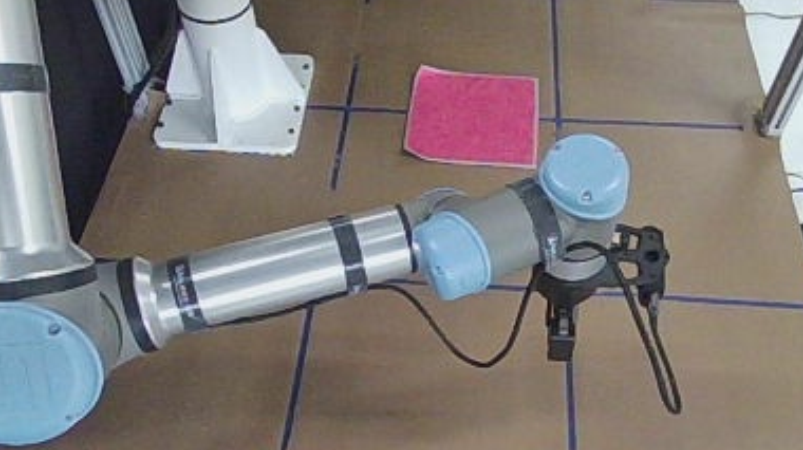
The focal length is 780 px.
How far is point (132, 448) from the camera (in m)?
1.080
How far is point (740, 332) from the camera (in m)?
1.190
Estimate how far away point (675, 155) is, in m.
1.410
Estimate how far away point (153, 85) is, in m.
1.444
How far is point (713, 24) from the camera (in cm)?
163.4
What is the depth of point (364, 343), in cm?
117.7
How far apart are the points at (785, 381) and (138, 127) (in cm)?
118.3
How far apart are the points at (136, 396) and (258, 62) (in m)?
0.626
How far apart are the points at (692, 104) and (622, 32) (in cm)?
24.5
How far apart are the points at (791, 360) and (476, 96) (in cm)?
74.1
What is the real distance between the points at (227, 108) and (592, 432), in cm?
84.1
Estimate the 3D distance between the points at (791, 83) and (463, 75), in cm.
58.5
